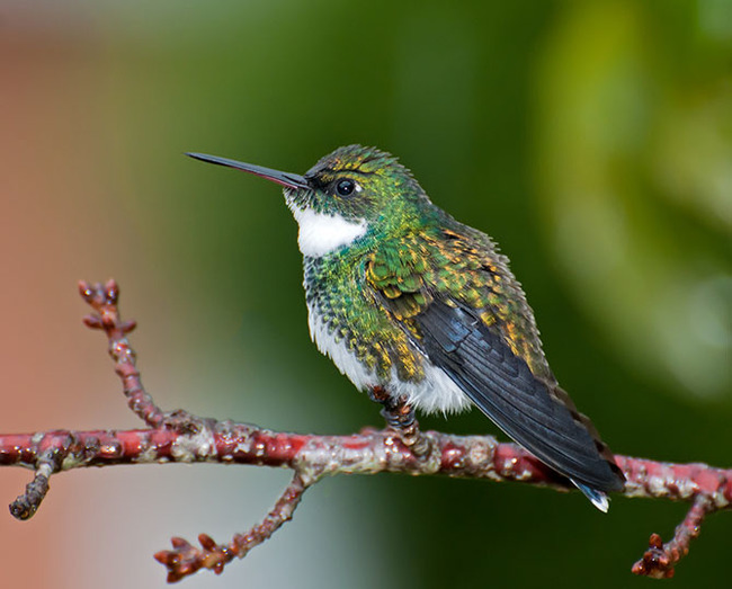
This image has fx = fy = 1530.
Depth of the hummingbird at (427, 311) from the viewer?
A. 26.3 cm
B. 194.6 cm
C. 99.8 cm
D. 51.2 cm
Answer:
A
What distance separates the spot at pixel (624, 148) from the camera?
A. 29.9 cm
B. 43.8 cm
C. 20.4 cm
Answer:
A
How far into the scene is the spot at pixel (661, 288), counting from the camera?
A. 18.0 cm
B. 11.2 cm
C. 7.0 cm
D. 28.9 cm
Answer:
D
Would you say the spot at pixel (505, 103) sits under 20 cm away from the camera?
A. Yes
B. No
Answer:
B
From this vantage point, how far off is the spot at pixel (505, 294)?
A. 26.4 cm
B. 49.4 cm
Answer:
A
